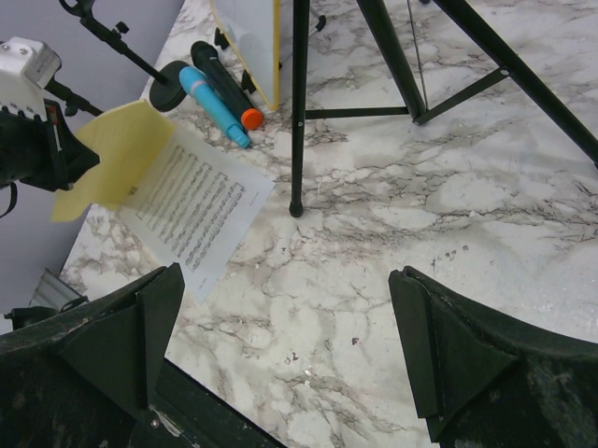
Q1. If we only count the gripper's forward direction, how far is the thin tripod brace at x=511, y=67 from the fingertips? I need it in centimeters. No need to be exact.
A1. ~18 centimeters

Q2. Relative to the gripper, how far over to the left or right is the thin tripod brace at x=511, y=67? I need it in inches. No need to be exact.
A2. Right: 6 inches

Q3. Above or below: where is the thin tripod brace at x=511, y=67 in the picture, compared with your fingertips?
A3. Above

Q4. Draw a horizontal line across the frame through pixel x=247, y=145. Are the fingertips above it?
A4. No

